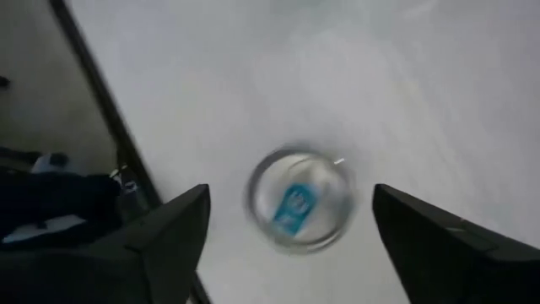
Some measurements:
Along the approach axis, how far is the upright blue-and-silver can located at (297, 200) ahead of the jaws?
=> 0.141 m
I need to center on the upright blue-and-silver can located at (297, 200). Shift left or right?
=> Right
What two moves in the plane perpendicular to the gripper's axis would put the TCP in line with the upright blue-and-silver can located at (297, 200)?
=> Right by 0.017 m; down by 0.084 m
